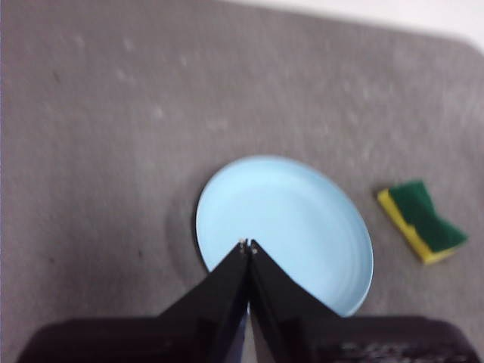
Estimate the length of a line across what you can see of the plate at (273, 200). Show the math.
Real span ≈ 21.0 cm
Edge pixels: (200, 198), (372, 256)
Span in pixels = sqrt((372 - 200)^2 + (256 - 198)^2) = 182 px
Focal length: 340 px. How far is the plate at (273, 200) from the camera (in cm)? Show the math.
Depth = focal length * real span / span in pixels = 340 * 21.0 / 182 = 39.2 cm
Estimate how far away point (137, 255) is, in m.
0.33
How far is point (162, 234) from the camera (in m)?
0.35
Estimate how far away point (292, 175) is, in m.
0.44
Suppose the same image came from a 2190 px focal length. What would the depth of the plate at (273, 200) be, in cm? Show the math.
Depth = focal length * real span / span in pixels = 2190 * 21.0 / 182 = 252.7 cm
